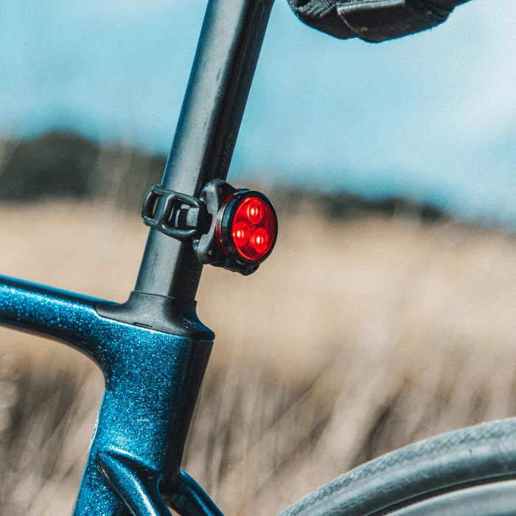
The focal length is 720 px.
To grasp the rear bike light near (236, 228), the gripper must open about 41 mm.
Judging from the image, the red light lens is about 30 mm long.
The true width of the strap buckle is 21 mm.
